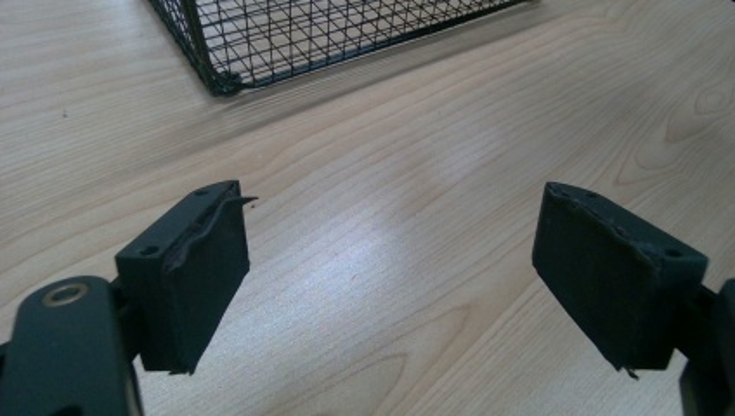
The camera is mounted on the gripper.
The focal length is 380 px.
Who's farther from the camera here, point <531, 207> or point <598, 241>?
point <531, 207>
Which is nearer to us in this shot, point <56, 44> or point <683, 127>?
point <56, 44>
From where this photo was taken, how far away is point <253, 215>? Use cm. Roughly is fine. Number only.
19
